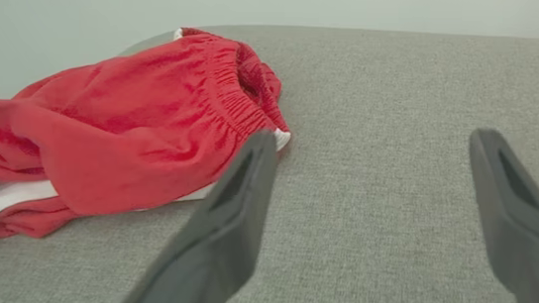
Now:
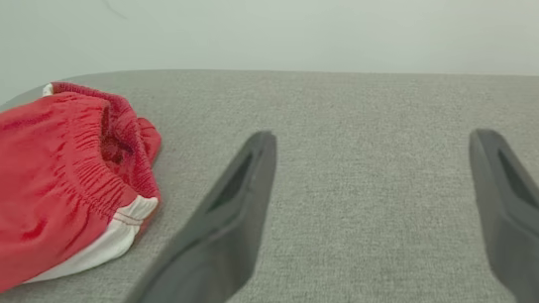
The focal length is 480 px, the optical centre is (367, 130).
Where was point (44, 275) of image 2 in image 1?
[194, 194]
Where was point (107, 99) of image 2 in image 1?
[235, 43]
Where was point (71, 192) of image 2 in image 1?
[220, 120]
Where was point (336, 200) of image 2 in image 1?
[456, 149]
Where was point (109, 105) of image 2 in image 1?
[238, 48]
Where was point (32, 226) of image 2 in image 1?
[186, 148]
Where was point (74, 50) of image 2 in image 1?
[180, 4]
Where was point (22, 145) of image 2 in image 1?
[165, 79]
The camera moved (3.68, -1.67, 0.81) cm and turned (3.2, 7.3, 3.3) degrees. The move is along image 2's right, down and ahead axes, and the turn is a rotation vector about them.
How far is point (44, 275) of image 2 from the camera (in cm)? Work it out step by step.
In image 1: (194, 194)
Lens distortion: too large to triangulate
Estimated depth: about 23.1 cm
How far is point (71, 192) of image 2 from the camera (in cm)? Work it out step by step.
In image 1: (220, 120)
Lens distortion: small
With the camera's turn undone = (220, 120) rotated by (-3.2, -7.3, -3.3) degrees = (150, 158)
Parallax in x = 150 - 71 = 79 px
Pixels from centre = 150 - 367 = -217 px
Depth = (focal length * move right - pixels from centre * move ahead) / parallax = (480 * 3.68 - (-217) * 0.81) / 79 = (1766.4 - (-175.77)) / 79 = 1942.17 / 79 = 24.6 cm
